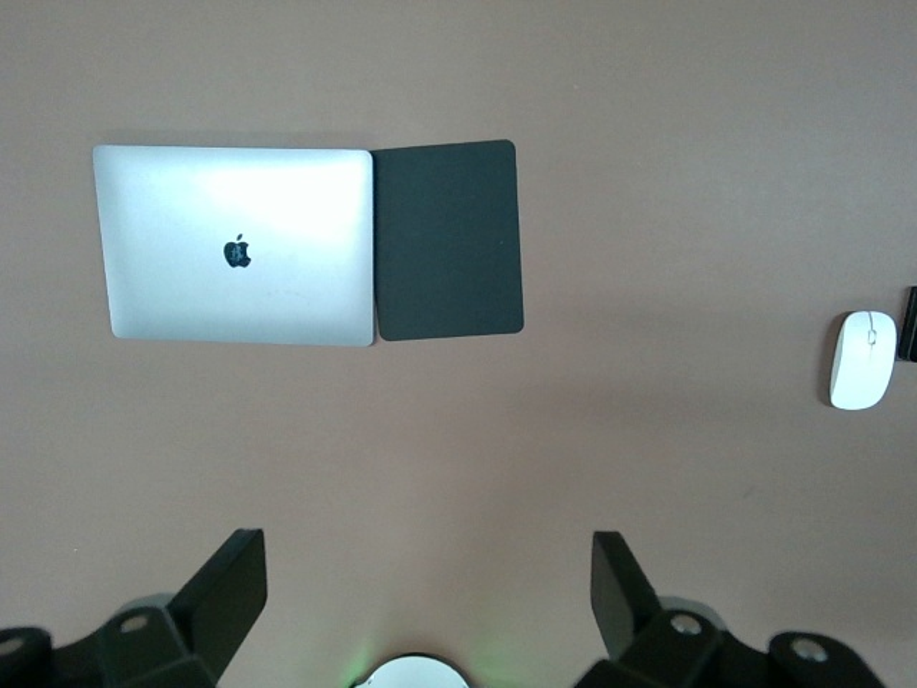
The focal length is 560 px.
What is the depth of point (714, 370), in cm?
63.4
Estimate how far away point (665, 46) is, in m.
0.56
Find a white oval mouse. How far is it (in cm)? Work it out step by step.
Position in the image: (863, 360)
Edges: (855, 409), (873, 311)
Apparent span = sqrt((873 - 855)^2 + (409 - 311)^2) = 100 px
Actual span ≈ 11.1 cm
Depth = focal length * actual span / apparent span = 560 * 11.1 / 100 = 62.2 cm
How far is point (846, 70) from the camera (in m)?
0.56
